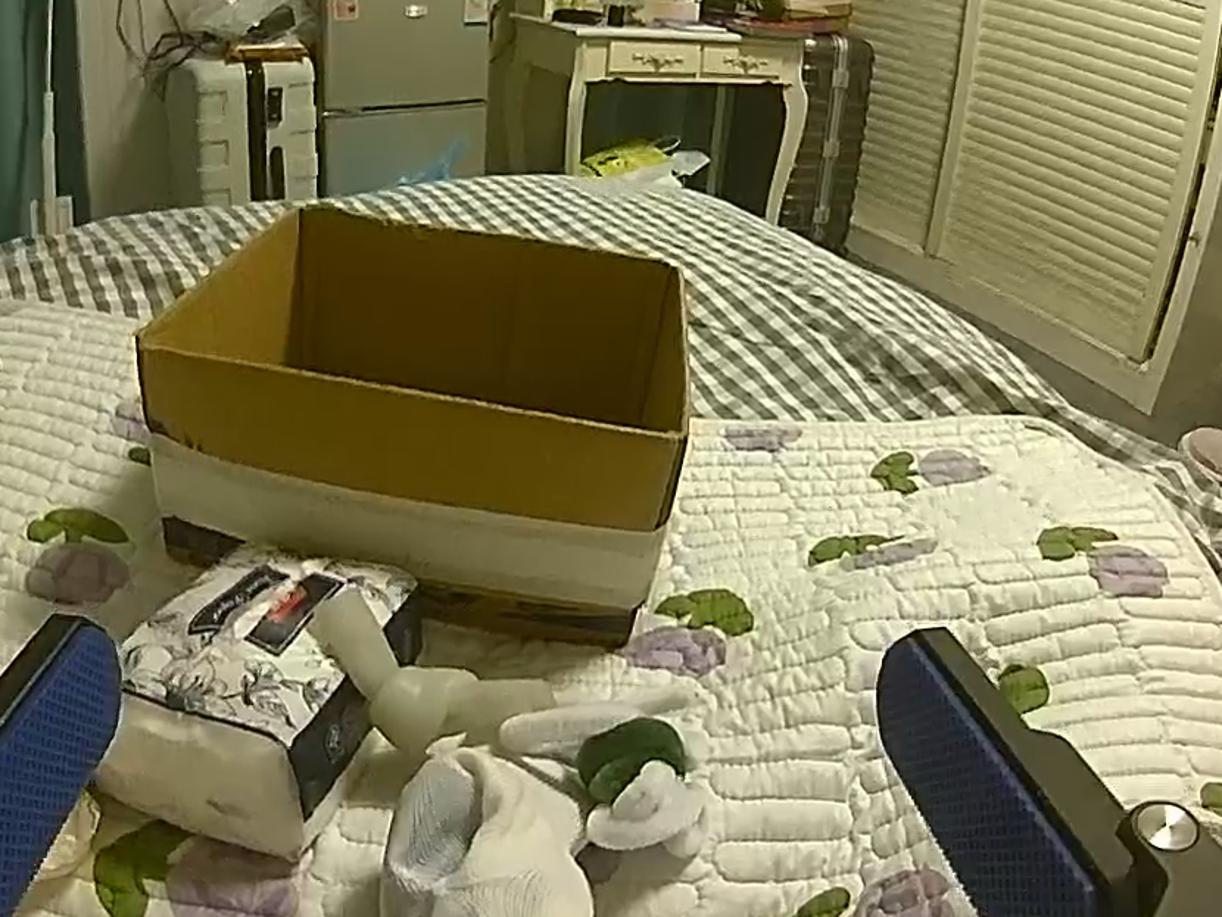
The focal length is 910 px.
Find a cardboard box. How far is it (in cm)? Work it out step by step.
Position in the image: (451, 406)
Opposite edges: (139, 373), (680, 459)
Span in the image = √((680 - 139)² + (459 - 373)²) = 548 px
True span ≈ 21.2 cm
Depth = focal length · true span / span in the image = 910 · 21.2 / 548 = 35.2 cm
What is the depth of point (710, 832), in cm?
27.5
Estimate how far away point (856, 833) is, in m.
0.273
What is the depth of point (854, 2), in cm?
258.2
